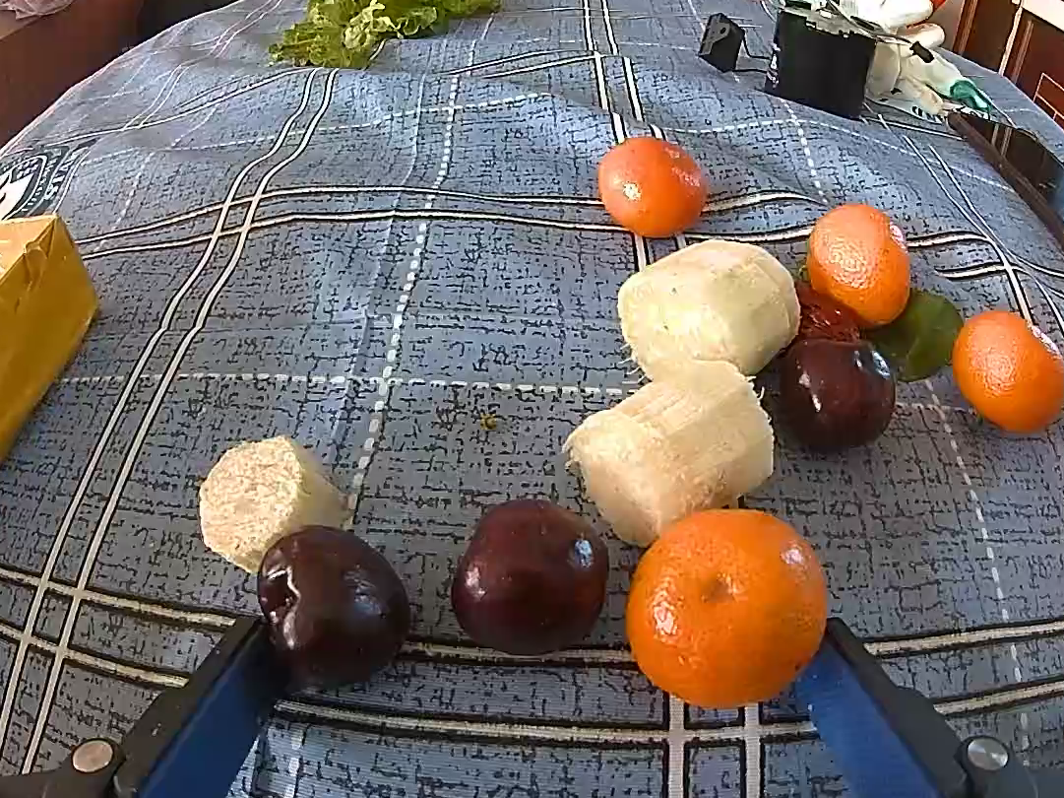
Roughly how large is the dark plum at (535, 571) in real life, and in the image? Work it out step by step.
Physical size ≈ 2.7 cm
Edges: (501, 649), (563, 508)
Size in the image = √((563 - 501)² + (649 - 508)²) = 154 px
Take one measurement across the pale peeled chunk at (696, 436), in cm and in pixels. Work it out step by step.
Physical size ≈ 3.8 cm
Edges: (592, 500), (757, 400)
Size in the image = √((757 - 592)² + (500 - 400)²) = 193 px
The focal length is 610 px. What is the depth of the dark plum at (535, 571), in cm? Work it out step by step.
Depth = focal length × physical size / size in the image = 610 × 2.7 / 154 = 10.7 cm
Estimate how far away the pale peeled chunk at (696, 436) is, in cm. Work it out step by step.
Depth = focal length × physical size / size in the image = 610 × 3.8 / 193 = 12.0 cm
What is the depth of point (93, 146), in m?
0.262
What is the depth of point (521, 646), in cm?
10.2
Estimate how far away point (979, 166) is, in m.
0.238
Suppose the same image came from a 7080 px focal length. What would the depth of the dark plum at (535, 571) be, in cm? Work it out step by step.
Depth = focal length × physical size / size in the image = 7080 × 2.7 / 154 = 124.1 cm
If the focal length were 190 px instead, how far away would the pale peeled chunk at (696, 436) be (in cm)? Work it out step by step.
Depth = focal length × physical size / size in the image = 190 × 3.8 / 193 = 3.7 cm
